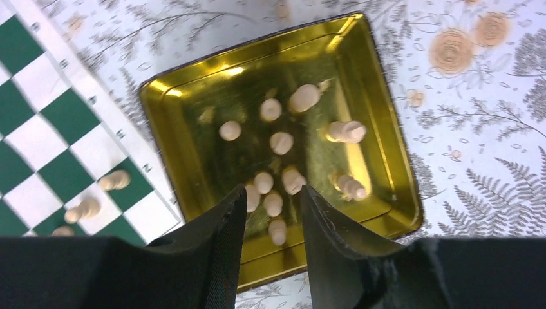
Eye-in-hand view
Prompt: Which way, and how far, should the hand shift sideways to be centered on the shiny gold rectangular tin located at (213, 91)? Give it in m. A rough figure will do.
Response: Roughly 0.05 metres to the left for the shiny gold rectangular tin located at (213, 91).

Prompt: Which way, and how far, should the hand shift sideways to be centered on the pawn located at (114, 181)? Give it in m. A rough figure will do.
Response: Roughly 0.13 metres to the left for the pawn located at (114, 181).

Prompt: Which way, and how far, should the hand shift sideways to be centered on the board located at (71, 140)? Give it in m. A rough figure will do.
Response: Roughly 0.18 metres to the left for the board located at (71, 140).

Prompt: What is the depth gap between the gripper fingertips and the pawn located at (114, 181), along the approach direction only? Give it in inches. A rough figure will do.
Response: About 2 inches.

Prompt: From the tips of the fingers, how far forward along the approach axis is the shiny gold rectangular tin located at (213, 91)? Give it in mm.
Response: 115 millimetres or so.

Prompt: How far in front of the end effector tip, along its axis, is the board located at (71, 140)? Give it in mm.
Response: 85 millimetres in the pointing direction.

